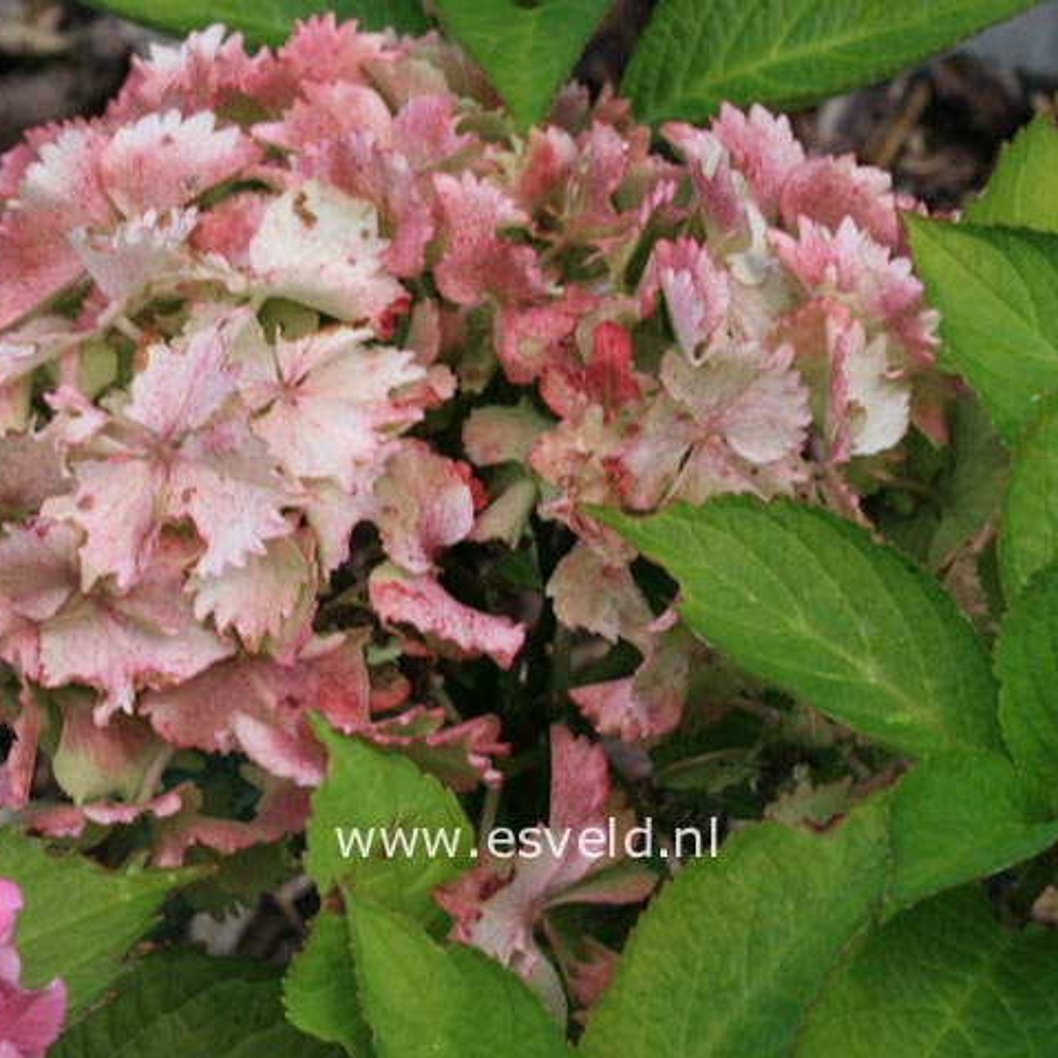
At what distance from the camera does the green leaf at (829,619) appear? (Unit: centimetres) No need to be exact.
Maybe 66 cm.

